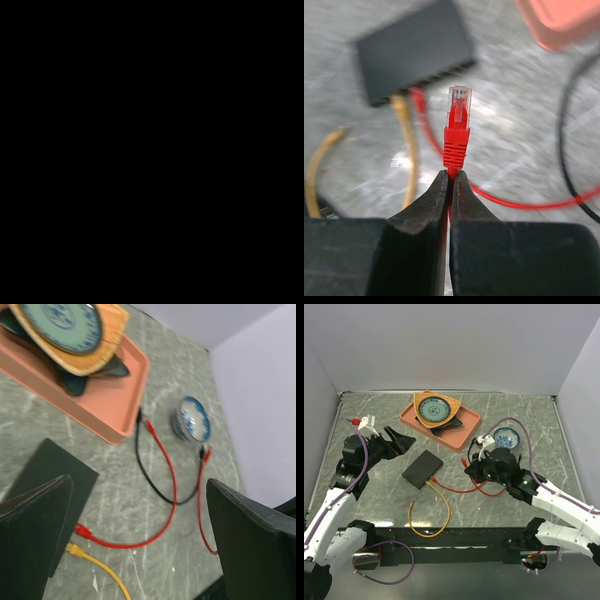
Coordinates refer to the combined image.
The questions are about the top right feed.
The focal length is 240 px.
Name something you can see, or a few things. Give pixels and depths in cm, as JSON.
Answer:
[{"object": "red plug", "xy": [458, 126], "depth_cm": 12.5}]

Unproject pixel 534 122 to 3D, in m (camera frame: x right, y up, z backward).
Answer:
(0.099, 0.031, -0.286)

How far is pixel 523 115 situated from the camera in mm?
291

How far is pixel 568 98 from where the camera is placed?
10.90 inches

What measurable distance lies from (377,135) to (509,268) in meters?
0.341

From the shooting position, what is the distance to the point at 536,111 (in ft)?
0.940

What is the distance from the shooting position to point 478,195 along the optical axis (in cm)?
29.8

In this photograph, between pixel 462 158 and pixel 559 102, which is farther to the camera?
pixel 559 102

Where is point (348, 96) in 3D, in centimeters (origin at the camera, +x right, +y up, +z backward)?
(-15.7, 7.8, -37.2)

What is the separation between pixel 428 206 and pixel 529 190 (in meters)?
0.217

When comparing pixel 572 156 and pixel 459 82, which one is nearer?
pixel 572 156

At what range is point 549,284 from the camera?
2.9 centimetres

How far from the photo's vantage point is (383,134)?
34.7cm

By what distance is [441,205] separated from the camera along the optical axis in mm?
91

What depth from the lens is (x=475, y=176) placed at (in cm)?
30.1

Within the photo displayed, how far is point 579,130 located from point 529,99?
6.7 centimetres

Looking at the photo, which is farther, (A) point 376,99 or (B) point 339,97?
(B) point 339,97

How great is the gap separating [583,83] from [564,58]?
0.126 ft
